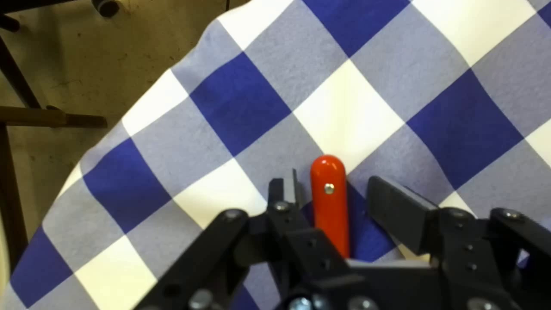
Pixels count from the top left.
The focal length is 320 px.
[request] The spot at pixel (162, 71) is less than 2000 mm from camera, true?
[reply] Yes
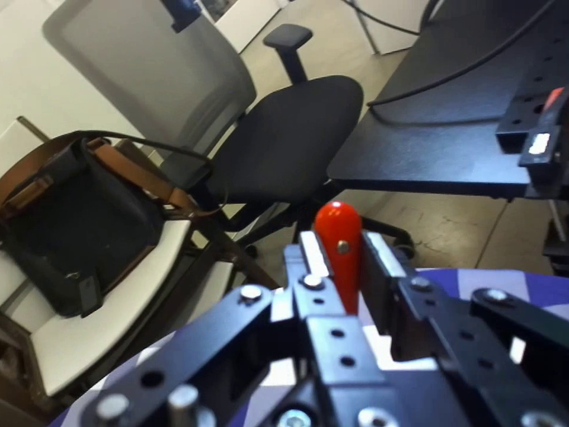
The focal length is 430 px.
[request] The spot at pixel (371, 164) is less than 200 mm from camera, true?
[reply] No
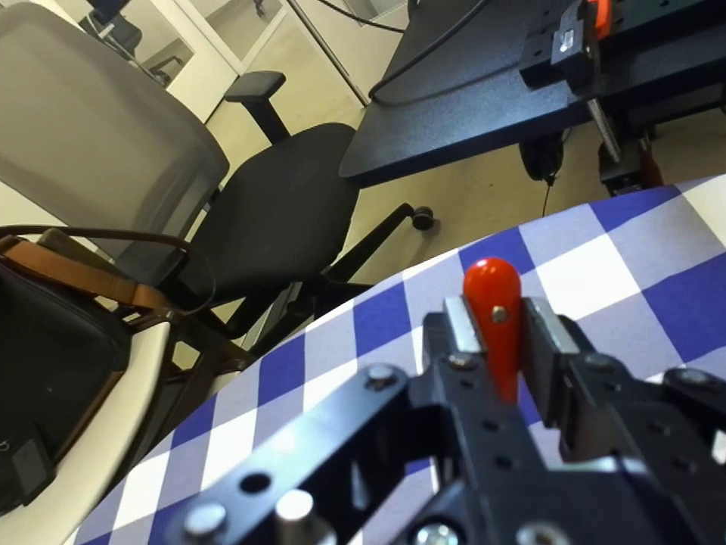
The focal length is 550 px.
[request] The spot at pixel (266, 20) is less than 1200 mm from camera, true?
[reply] No
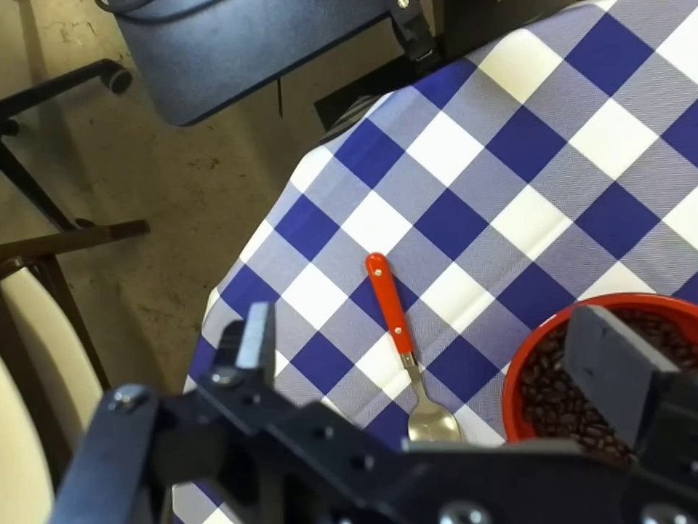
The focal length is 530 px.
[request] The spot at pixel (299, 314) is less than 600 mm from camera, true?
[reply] Yes
